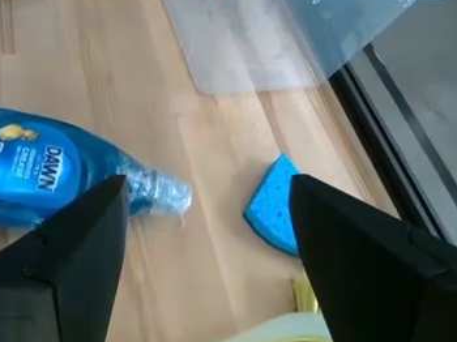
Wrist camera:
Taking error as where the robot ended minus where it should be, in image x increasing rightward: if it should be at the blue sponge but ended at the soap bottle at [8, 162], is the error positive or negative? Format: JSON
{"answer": "negative"}
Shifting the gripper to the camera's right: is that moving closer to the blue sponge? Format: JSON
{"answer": "yes"}
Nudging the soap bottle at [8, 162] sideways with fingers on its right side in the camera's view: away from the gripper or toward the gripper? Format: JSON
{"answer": "away from the gripper"}
